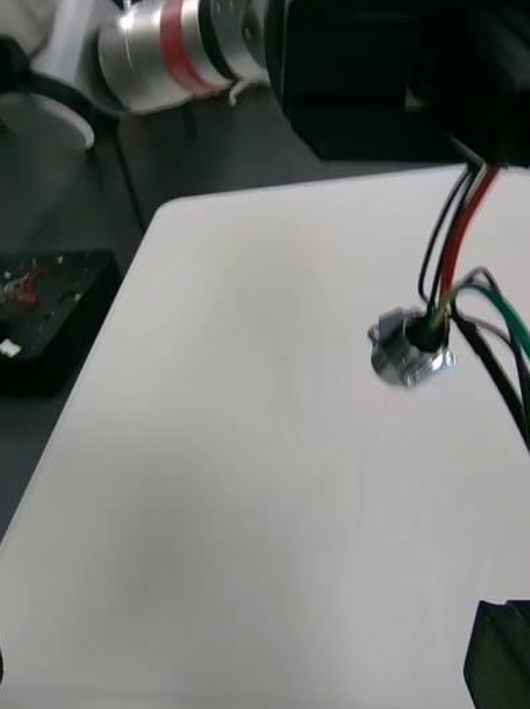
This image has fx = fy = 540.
The surface at (x=103, y=229) is at a depth of 2818 mm.
The surface at (x=42, y=527) is at a depth of 515 mm.
The surface at (x=34, y=686) is at a depth of 398 mm.
The surface at (x=214, y=615) is at a depth of 425 mm.
